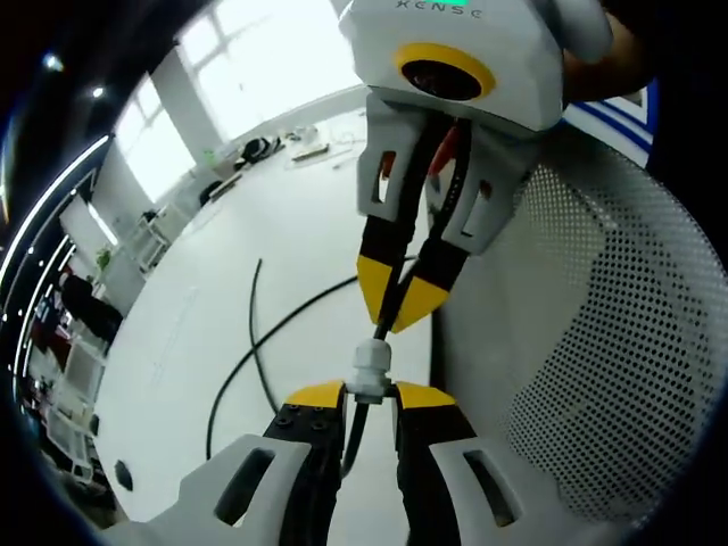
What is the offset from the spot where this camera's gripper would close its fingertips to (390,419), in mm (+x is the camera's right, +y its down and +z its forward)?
(20, 93, 101)

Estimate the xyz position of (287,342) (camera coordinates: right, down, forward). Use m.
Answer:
(-0.116, 0.099, 0.322)

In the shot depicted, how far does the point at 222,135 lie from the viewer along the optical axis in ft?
6.683

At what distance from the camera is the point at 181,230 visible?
2.534m

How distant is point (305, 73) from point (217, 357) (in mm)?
2392

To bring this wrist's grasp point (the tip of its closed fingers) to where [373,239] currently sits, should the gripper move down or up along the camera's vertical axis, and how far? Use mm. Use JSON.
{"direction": "up", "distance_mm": 76}

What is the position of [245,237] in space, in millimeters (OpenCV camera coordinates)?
(-337, -100, 593)

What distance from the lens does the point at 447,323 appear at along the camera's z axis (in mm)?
270

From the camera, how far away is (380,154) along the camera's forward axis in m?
0.102

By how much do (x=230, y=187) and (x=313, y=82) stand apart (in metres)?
1.445

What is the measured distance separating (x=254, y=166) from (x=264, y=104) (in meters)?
1.294

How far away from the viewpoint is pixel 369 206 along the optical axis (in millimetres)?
114

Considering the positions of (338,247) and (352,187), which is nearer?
(338,247)

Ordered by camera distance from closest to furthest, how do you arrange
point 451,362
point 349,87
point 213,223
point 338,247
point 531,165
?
point 531,165, point 451,362, point 338,247, point 213,223, point 349,87

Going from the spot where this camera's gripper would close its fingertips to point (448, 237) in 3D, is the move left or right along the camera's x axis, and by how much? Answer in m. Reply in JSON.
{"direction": "right", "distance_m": 0.032}

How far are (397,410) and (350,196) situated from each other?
0.517 metres

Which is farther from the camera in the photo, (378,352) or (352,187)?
(352,187)

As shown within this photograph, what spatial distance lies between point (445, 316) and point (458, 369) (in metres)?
0.068

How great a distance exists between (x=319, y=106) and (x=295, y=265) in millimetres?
2119

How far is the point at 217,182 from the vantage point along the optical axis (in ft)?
4.180

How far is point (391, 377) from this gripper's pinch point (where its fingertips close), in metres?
0.146

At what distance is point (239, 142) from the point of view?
2.120 meters

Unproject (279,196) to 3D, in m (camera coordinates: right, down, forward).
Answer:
(-0.283, -0.247, 0.702)

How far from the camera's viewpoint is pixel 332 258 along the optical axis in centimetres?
41.1

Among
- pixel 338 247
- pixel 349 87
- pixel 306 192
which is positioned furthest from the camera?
pixel 349 87

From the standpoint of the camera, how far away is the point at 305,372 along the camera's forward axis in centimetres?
28.3
